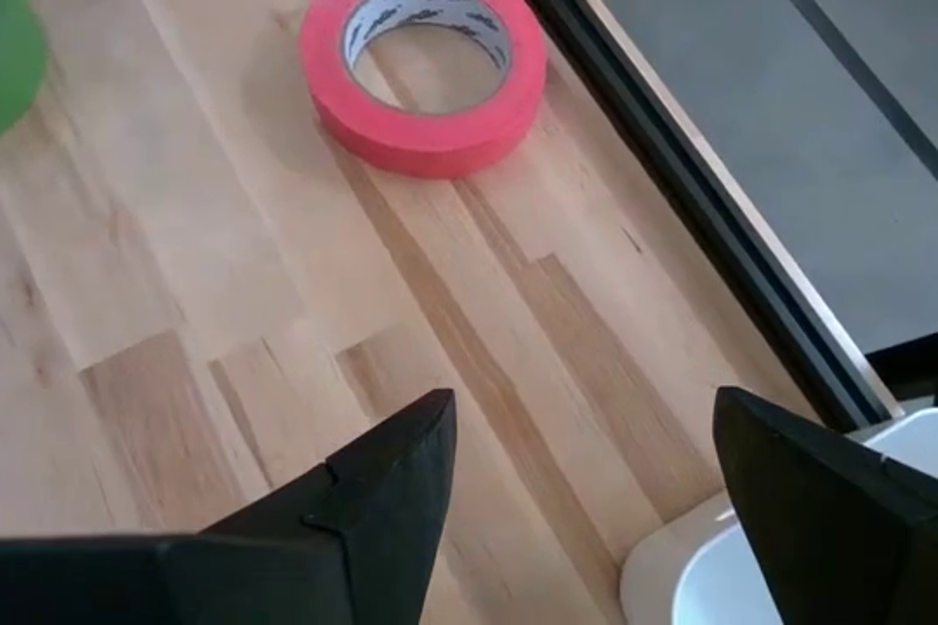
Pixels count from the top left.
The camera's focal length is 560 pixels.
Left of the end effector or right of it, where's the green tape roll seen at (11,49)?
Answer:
Left.
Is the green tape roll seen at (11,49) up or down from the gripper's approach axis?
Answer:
Up.
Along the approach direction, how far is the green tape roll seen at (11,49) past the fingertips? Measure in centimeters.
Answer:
18.4 cm.
